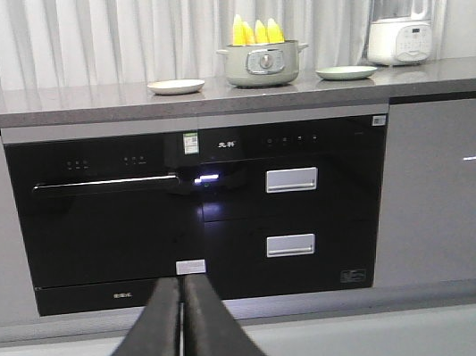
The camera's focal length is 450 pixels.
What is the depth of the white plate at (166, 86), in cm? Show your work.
True span: about 17.7 cm
Endpoints: (147, 86), (201, 86)
Apparent span = 201 - 147 = 54 px
Distance = focal length * true span / apparent span = 450 * 17.7 / 54 = 147.5 cm
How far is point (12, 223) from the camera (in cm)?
141.7
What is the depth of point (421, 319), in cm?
158.0
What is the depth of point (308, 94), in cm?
131.9
